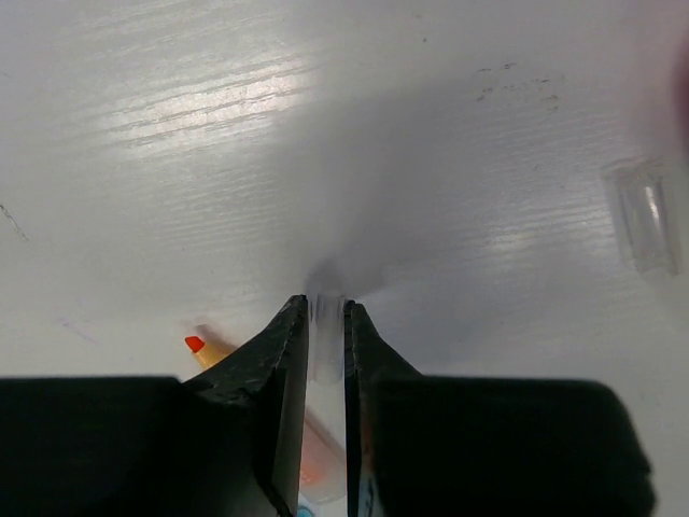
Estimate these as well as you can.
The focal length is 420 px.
Please report the distance between the lens and the surface at (276, 127). Answer in metres. Answer: 0.131 m, roughly.
Is the separation between the surface at (382, 113) and the camera under 0.2 m? Answer: Yes
Tell me the distance from the viewpoint to the surface at (336, 183). Answer in metres. Answer: That's 0.138 m.
How far off is the surface at (648, 217) from whoever took this picture in metres? Answer: Roughly 0.144 m from the viewpoint.
Estimate the real-world distance between the surface at (276, 127) and the surface at (548, 357). Answer in metres. Answer: That's roughly 0.137 m.
